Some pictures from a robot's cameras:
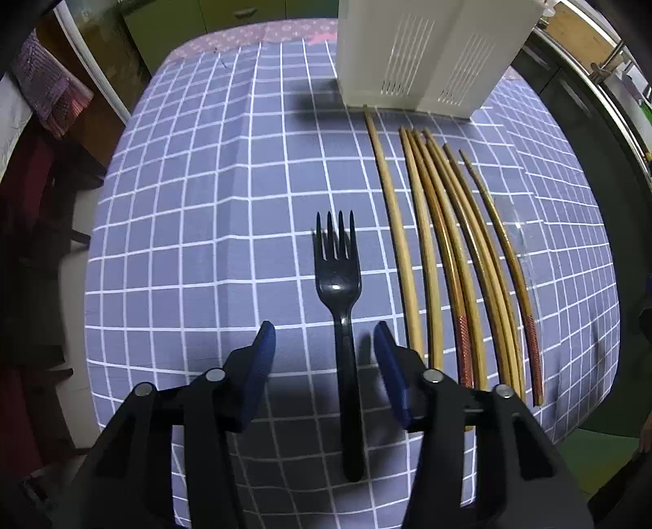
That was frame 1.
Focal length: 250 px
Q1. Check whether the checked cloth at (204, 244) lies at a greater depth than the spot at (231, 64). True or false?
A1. false

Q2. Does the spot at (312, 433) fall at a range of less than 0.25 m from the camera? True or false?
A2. true

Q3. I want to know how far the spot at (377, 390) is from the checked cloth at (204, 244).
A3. 0.148 m

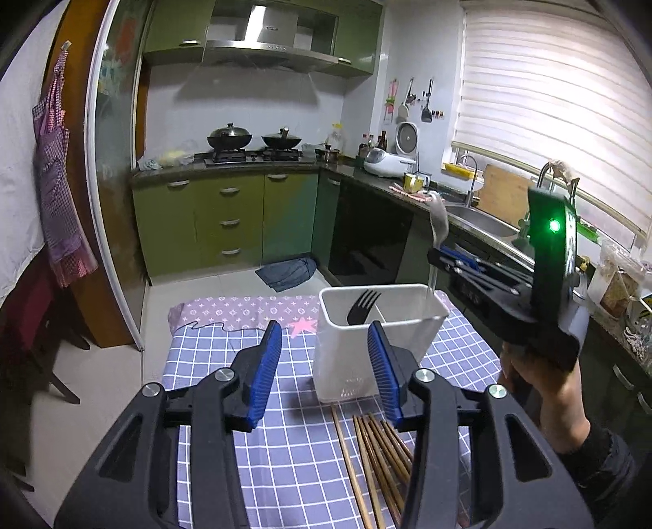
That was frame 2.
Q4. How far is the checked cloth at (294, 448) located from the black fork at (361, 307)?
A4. 0.196 m

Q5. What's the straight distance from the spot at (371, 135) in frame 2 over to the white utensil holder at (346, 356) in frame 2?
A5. 1.948 m

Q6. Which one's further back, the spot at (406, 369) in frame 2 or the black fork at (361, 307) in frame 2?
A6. the black fork at (361, 307) in frame 2

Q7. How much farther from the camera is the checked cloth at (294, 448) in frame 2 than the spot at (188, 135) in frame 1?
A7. 0.065 m

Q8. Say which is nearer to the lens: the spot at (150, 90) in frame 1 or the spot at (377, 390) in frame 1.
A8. the spot at (377, 390) in frame 1

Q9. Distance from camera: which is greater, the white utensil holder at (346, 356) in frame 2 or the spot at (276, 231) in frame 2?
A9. the spot at (276, 231) in frame 2

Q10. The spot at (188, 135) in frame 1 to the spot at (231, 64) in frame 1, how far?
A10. 0.123 m

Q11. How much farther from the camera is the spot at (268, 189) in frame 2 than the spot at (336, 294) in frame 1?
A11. 1.432 m

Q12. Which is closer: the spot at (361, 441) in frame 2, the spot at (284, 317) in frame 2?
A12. the spot at (361, 441) in frame 2

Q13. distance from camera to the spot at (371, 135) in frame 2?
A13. 1.786 m

